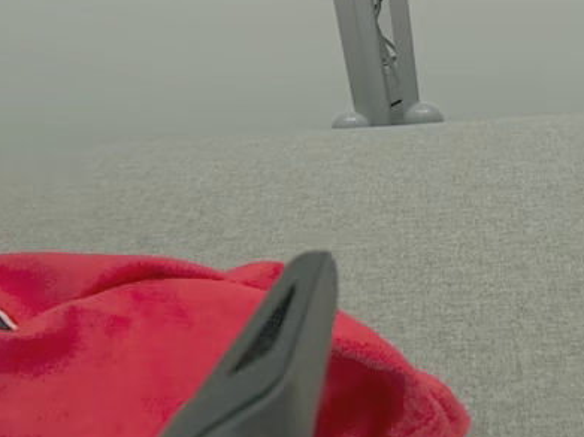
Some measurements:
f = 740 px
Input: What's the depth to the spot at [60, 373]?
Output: Around 18.7 centimetres
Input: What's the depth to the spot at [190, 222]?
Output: Around 37.7 centimetres
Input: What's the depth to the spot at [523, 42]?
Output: Around 67.5 centimetres
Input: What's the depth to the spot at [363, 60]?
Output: Around 71.7 centimetres
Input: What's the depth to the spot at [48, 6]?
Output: Around 75.0 centimetres
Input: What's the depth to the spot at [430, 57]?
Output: Around 70.4 centimetres
